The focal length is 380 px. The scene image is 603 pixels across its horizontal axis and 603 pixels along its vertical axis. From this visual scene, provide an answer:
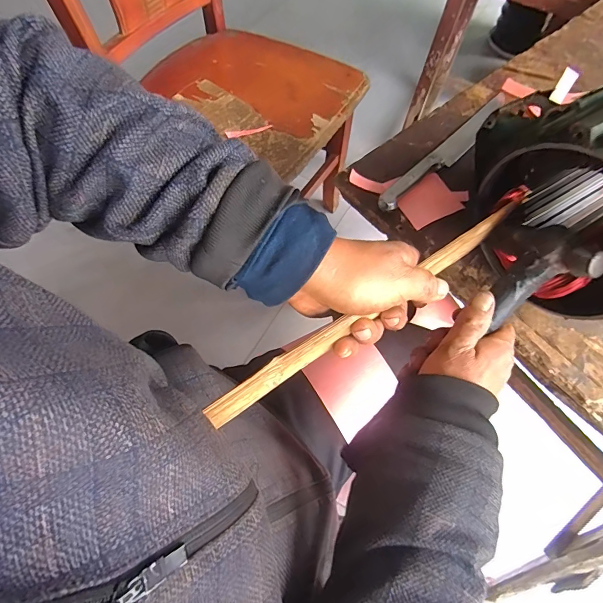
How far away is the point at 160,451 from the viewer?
16.8 centimetres

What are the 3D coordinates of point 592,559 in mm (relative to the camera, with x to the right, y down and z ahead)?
(429, 380, 565)

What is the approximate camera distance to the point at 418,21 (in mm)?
1882

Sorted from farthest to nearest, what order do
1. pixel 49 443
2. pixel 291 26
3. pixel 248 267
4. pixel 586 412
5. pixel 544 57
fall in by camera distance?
pixel 291 26 → pixel 544 57 → pixel 586 412 → pixel 248 267 → pixel 49 443

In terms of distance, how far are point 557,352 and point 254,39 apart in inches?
35.11

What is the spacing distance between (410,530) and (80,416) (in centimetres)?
22.4

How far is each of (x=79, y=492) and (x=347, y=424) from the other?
1.204 feet

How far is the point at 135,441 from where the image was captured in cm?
15.9

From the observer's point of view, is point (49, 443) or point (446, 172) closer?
point (49, 443)

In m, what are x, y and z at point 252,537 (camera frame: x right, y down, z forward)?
(-0.027, 0.130, 0.211)

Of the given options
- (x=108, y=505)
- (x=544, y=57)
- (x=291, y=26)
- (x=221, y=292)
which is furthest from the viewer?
(x=291, y=26)

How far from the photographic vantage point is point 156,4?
0.793 meters

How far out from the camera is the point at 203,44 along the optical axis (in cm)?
87.7

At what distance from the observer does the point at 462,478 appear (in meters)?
0.273

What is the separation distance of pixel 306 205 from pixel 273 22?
198.3 cm

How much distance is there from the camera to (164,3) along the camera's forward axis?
0.796 m

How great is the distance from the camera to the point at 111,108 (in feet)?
0.739

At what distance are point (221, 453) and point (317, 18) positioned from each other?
2.182 meters

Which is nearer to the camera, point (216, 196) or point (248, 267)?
point (216, 196)

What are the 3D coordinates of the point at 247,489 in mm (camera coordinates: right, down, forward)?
(-31, 106, 216)

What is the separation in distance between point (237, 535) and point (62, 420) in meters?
0.113

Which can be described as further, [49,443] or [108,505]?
[108,505]

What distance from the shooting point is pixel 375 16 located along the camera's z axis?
187.2 cm
